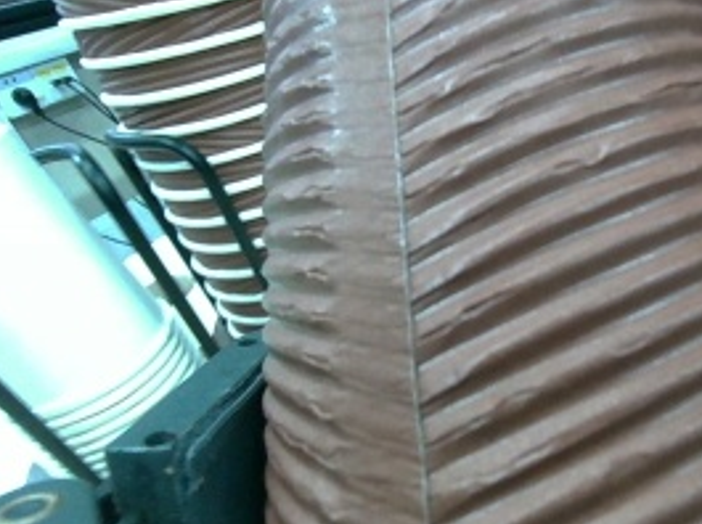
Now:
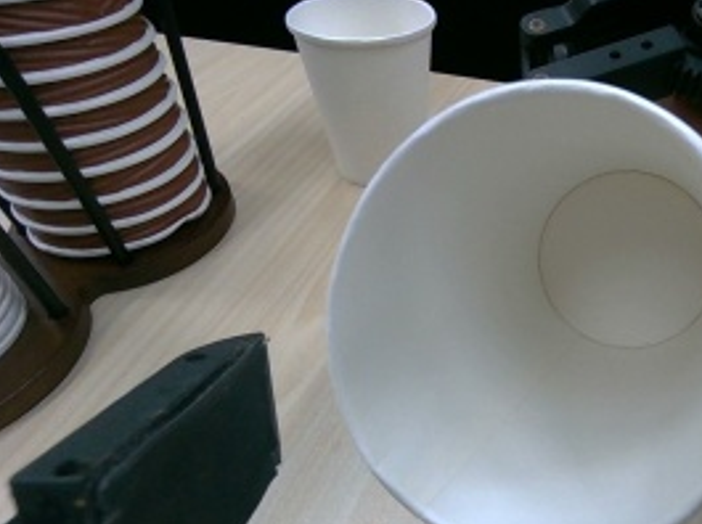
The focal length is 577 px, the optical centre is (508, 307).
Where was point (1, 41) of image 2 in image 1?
[211, 159]
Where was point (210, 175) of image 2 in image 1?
hidden
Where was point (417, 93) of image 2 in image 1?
hidden
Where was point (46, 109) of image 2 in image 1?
[242, 214]
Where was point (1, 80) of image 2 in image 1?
[209, 192]
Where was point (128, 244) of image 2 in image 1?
hidden
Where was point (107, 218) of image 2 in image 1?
hidden
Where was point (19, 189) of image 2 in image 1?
[221, 285]
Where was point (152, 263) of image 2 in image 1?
hidden
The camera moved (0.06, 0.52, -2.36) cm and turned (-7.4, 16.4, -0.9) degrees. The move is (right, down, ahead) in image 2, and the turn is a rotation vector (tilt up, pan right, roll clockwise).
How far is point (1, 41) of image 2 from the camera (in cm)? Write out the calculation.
Same point in image 1: (211, 159)
Lens distortion: small
Corrected for the turn = (211, 159) rotated by (7.4, -16.4, 0.9) degrees = (-63, 22)
Shift in x = -63 - 1 = -64 px
Pixels from centre = -63 - 508 = -571 px
Depth = (focal length · move right - pixels from centre · move ahead) / shift = (577 · 0.06 - (-571) · (-2.36)) / (-64) = (34.62 - 1347.56) / (-64) = -1312.94 / (-64) = 20.5 cm
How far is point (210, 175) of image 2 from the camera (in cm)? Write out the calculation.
Same point in image 1: hidden, so can't triangulate
Depth by eye ≈ 31.1 cm
